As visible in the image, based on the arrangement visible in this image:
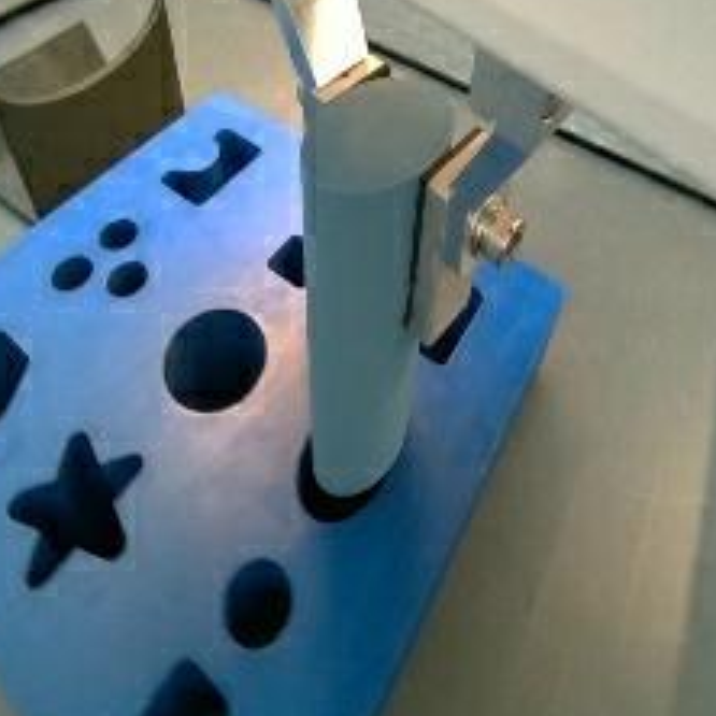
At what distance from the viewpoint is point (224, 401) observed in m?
0.25

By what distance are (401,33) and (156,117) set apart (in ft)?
0.74

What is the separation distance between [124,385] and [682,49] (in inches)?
7.80

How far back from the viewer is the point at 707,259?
1.083 ft

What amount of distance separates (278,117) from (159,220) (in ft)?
0.57

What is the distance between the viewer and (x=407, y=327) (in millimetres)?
140

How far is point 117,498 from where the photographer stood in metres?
0.19

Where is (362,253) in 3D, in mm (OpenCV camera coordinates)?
(1, -19, 120)

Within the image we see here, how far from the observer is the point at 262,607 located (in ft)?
0.59

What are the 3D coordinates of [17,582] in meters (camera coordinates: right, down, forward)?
(-0.111, 0.055, 0.163)

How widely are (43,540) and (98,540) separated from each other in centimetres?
3.0

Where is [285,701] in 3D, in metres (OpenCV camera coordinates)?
(-0.022, 0.077, 0.148)

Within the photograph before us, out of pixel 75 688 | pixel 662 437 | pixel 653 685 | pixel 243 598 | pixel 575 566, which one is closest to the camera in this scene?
pixel 75 688

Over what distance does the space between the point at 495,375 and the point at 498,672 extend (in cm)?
9.0

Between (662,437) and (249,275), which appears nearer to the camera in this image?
(249,275)

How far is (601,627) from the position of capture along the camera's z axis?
21.1 centimetres

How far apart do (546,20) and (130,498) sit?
16.9cm

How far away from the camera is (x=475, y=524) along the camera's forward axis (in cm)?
23.2

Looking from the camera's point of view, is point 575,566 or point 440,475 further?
point 575,566

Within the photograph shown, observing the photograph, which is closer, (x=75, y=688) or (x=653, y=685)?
(x=75, y=688)

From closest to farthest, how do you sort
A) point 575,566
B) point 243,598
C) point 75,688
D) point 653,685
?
point 75,688 → point 243,598 → point 653,685 → point 575,566

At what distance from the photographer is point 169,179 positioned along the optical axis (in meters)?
0.28

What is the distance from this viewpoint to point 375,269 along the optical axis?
123 millimetres
